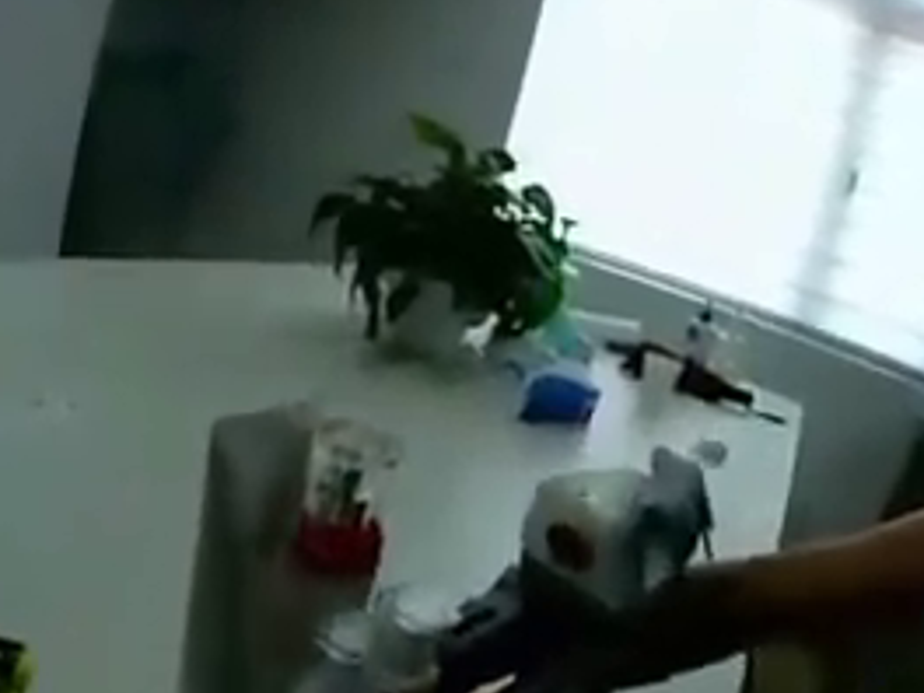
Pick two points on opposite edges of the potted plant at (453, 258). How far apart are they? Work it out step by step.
Physical span ≈ 32.8 cm
Endpoints: (380, 175), (519, 332)
Apparent span = sqrt((519 - 380)^2 + (332 - 175)^2) = 210 px
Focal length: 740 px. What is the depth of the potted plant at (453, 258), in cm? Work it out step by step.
Depth = focal length * physical span / apparent span = 740 * 32.8 / 210 = 115.6 cm
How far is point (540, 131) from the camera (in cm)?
257.1
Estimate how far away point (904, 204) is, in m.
1.888
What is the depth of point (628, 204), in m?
2.431
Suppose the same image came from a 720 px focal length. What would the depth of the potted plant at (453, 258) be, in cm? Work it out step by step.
Depth = focal length * physical span / apparent span = 720 * 32.8 / 210 = 112.5 cm
